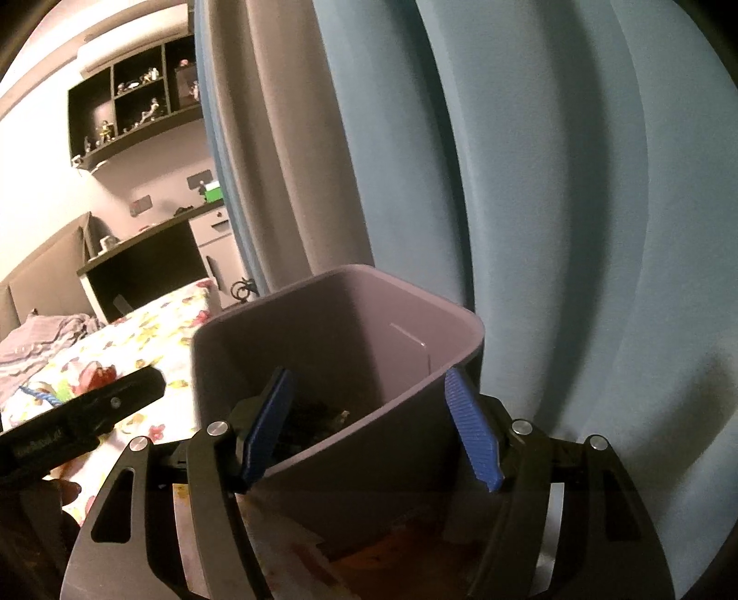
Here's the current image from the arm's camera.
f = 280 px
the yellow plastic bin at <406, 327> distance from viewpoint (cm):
No yellow plastic bin in this image
bin pixel:
<456, 322>
